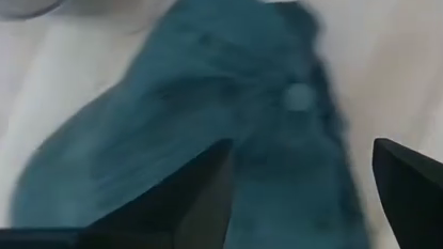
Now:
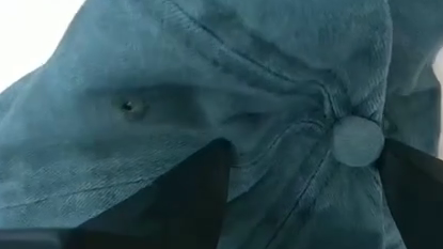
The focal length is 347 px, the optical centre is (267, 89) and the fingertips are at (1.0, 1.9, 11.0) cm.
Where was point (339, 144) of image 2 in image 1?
[288, 100]
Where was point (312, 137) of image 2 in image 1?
[271, 99]
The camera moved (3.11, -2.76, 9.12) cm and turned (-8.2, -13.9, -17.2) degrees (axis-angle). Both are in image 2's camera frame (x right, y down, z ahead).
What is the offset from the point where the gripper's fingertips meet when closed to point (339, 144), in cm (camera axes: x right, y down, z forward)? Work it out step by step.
In image 1: (288, 100)
Lens distortion: small
Without the rotation = (288, 100) rotated by (8.2, 13.9, 17.2) degrees = (378, 69)
Shift in y = 69 - 144 = -75 px
Pixels from centre = 69 - 89 = -20 px
Depth = (focal length * move down - pixels from centre * move ahead) / shift = (347 * (-2.76) - (-20) * 9.12) / (-75) = (-957.72 - (-182.4)) / (-75) = -775.32 / (-75) = 10.3 cm
Right of the camera = (x - centre x) * depth / focal length = (339 - 267) * 10.3 / 347 = 2.1 cm
Down from the camera = (y - centre y) * depth / focal length = (144 - 89) * 10.3 / 347 = 1.6 cm
From the fingertips = (right, down, depth) - fingertips = (2.1, 1.6, 10.3) - (1.0, 1.9, 11.0) = (1.1, -0.3, -0.7) cm
Would the fingertips close on that exact spot? yes
